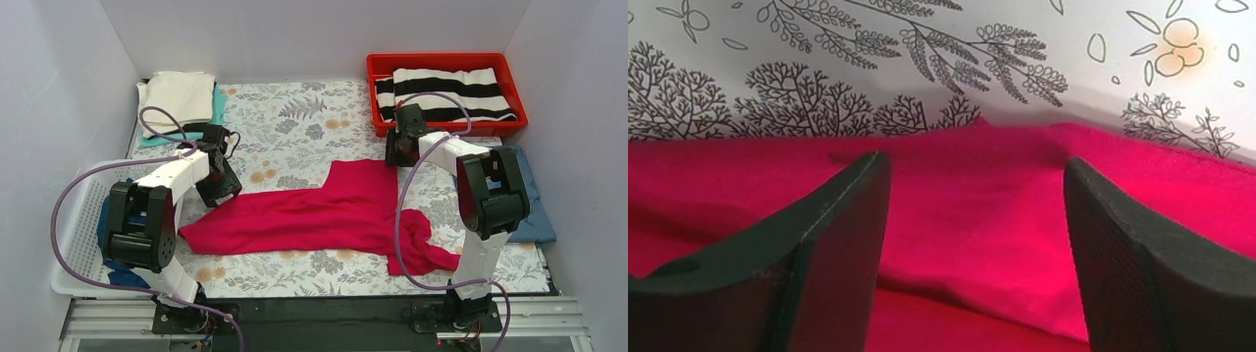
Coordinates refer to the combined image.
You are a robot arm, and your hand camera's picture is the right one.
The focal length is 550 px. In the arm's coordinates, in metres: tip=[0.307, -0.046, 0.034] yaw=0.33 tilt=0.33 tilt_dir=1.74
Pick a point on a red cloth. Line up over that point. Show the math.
Red cloth: at (679, 207)
Spot straight below the gripper: (970, 137)
Offset right in the picture ≈ -0.088 m
Offset up in the picture ≈ -0.022 m
Picture right, in the arm's axes = (cos(yaw), sin(yaw)) = (cos(0.33), sin(0.33)) = (0.946, 0.324)
Picture up, in the arm's axes = (-sin(yaw), cos(yaw)) = (-0.324, 0.946)
Move = offset right × picture right + offset up × picture up = -0.088 × (0.946, 0.324) + (-0.022) × (-0.324, 0.946) = (-0.076, -0.049) m
Target = tip + move = (0.307, -0.046) + (-0.076, -0.049) = (0.231, -0.095) m
Length of the move = √((-0.076)² + (-0.049)²) = 0.090 m
Lined up before the move (within 0.02 m)? 0.090 ≥ 0.02, so no
